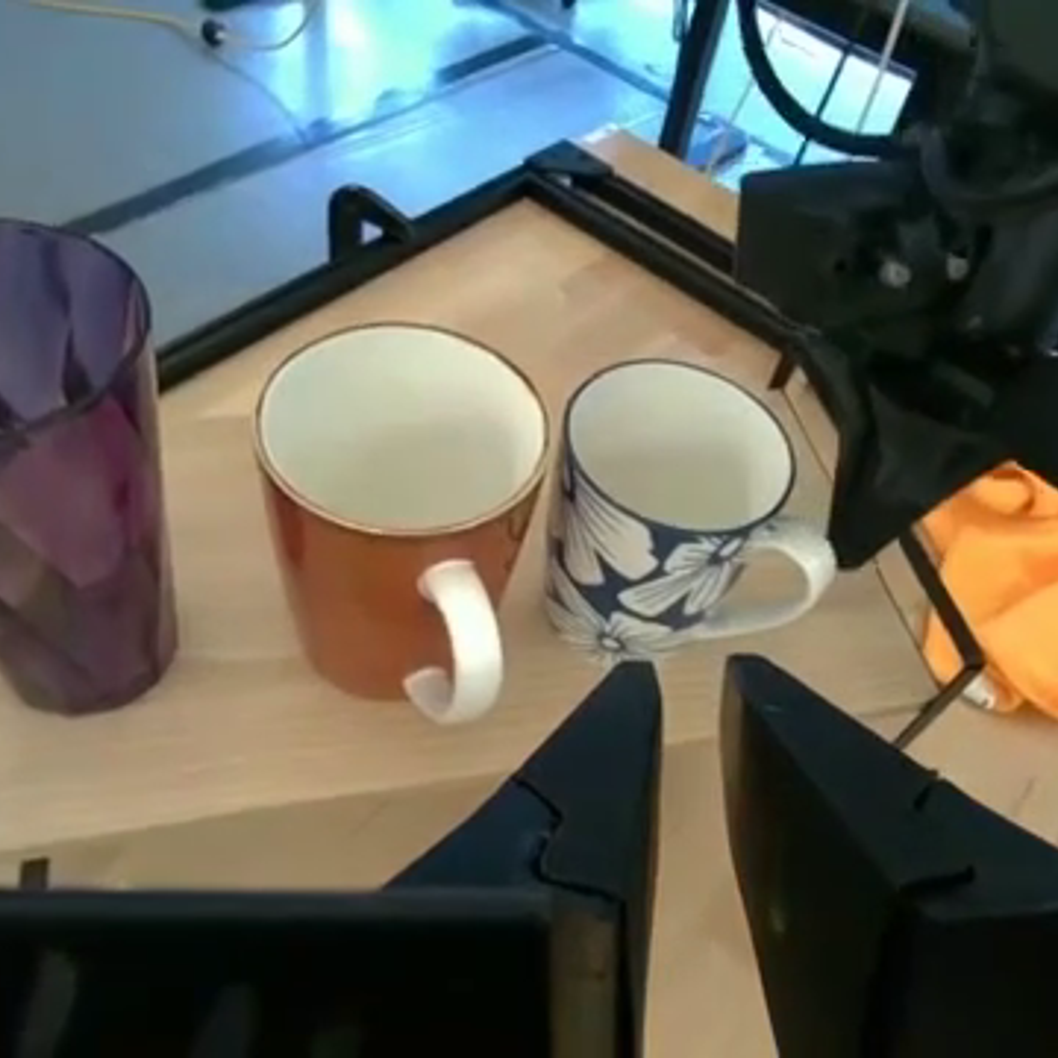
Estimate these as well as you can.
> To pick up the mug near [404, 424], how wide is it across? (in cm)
7.9 cm.
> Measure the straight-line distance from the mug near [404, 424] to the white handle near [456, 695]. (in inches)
3.7 in.
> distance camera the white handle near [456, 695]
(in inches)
11.2 in.
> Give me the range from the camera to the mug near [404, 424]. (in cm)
31.6 cm.
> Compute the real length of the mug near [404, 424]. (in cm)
13.8 cm.
